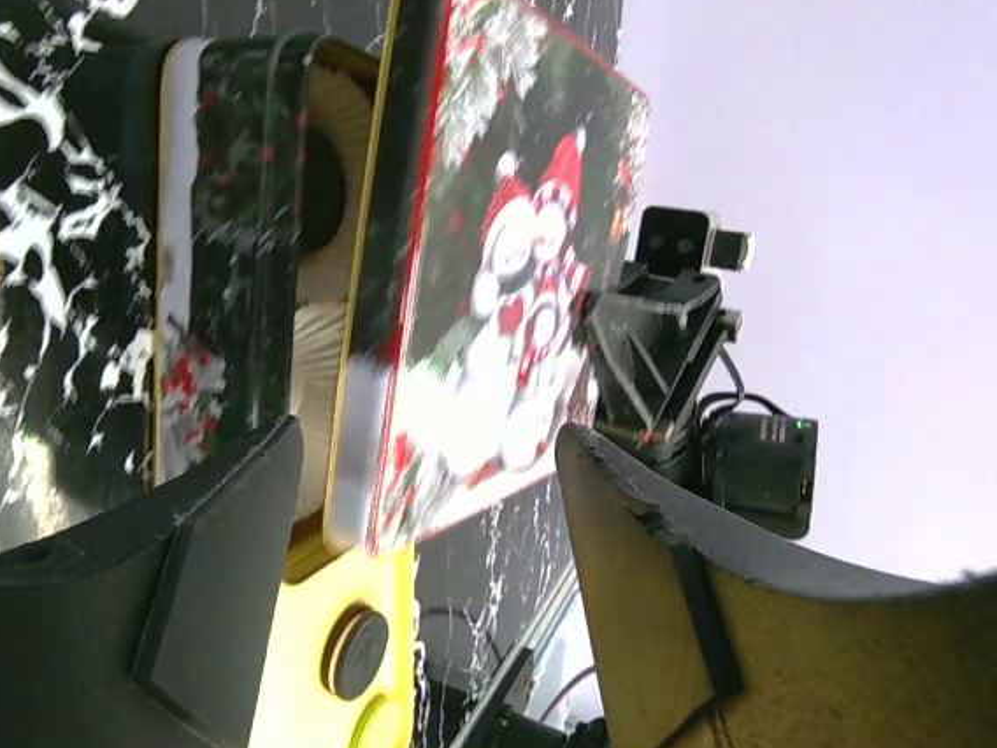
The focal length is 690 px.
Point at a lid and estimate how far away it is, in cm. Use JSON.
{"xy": [511, 134], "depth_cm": 20.5}
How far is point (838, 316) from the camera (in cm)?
67.0
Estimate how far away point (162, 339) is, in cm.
22.0
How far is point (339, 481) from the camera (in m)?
0.193
